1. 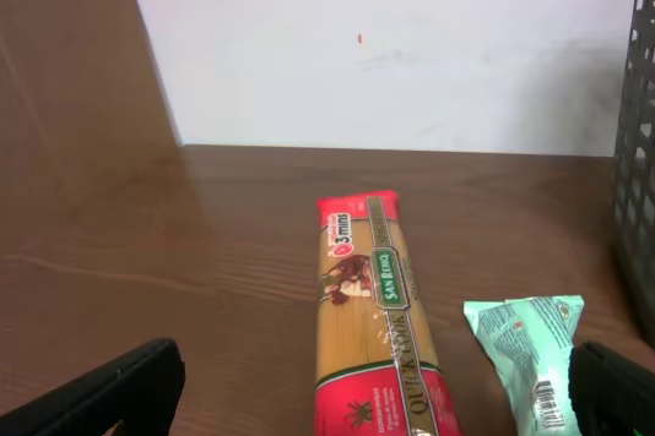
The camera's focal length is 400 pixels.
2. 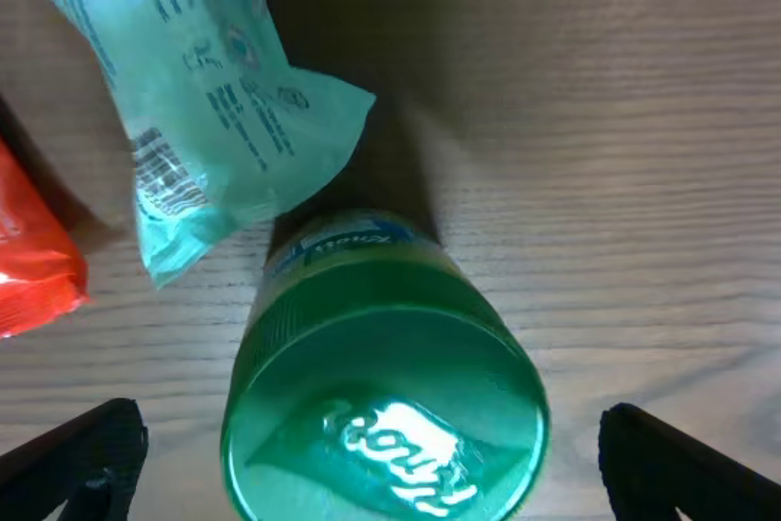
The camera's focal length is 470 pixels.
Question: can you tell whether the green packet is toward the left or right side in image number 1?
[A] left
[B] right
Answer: B

